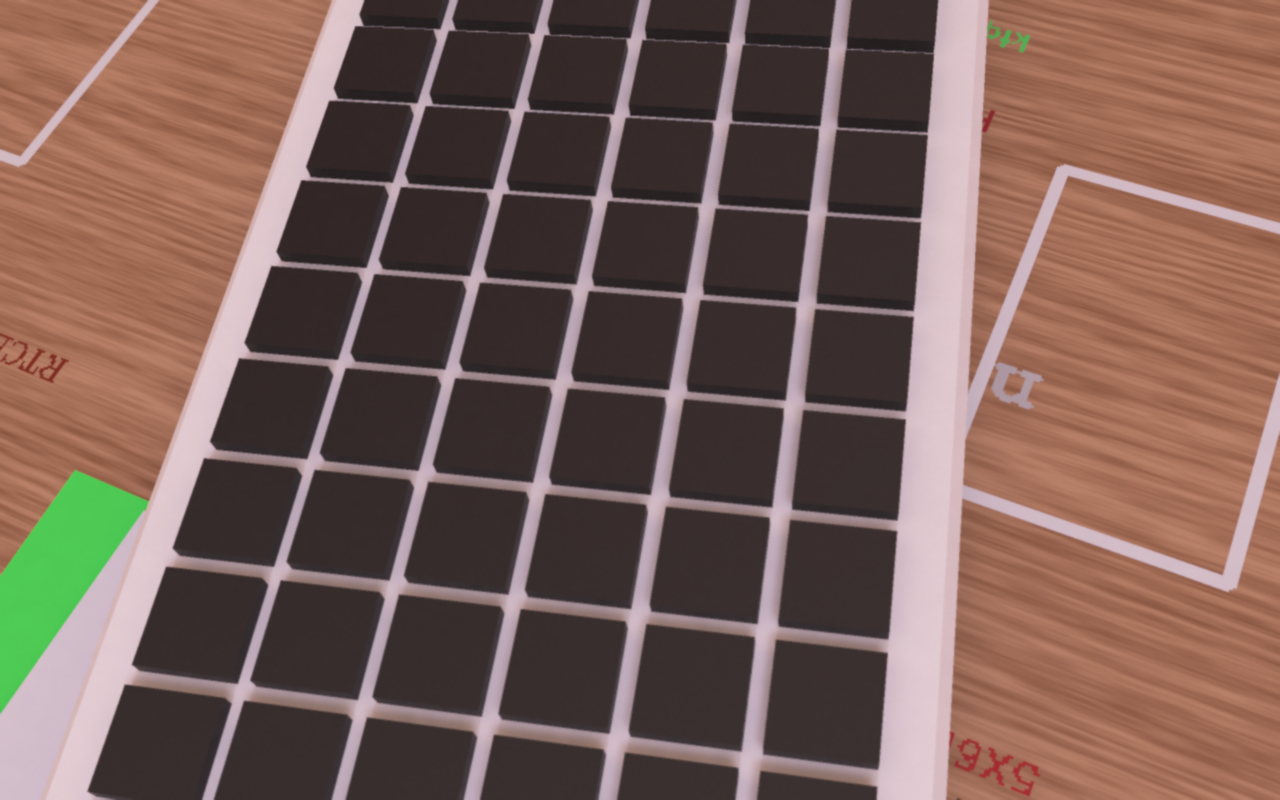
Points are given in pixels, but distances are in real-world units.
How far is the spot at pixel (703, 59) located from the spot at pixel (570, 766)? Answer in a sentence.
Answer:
The segment joining the spot at pixel (703, 59) and the spot at pixel (570, 766) has a length of 13.2 cm.
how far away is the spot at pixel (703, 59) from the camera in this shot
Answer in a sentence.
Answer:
The distance from the camera to the spot at pixel (703, 59) is 25.3 cm.
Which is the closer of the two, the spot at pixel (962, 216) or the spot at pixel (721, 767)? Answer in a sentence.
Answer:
Of the spot at pixel (962, 216) and the spot at pixel (721, 767), the camera is closer to the spot at pixel (721, 767).
